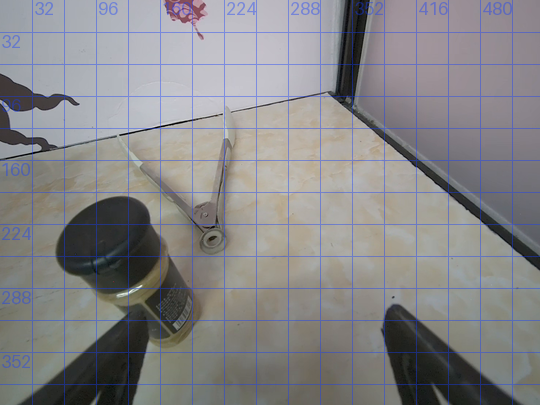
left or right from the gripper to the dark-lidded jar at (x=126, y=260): left
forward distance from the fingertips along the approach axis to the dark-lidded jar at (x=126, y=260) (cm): 2.4
